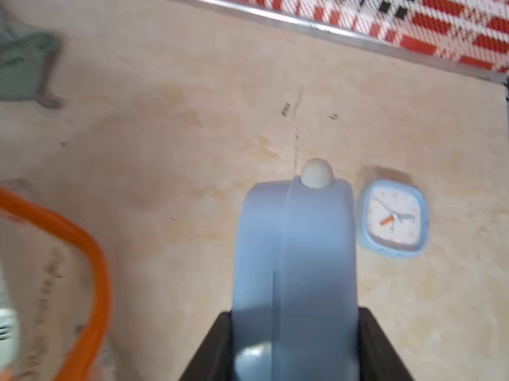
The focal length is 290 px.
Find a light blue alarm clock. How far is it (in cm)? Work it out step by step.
Pixel: (394, 221)
Edges: (390, 256), (398, 182)
Size in the image = sqrt((398 - 390)^2 + (256 - 182)^2) = 74 px
True size: about 9.6 cm
Depth = focal length * true size / size in the image = 290 * 9.6 / 74 = 37.6 cm
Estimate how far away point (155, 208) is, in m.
0.388
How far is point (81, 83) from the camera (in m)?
0.436
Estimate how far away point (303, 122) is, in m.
0.462
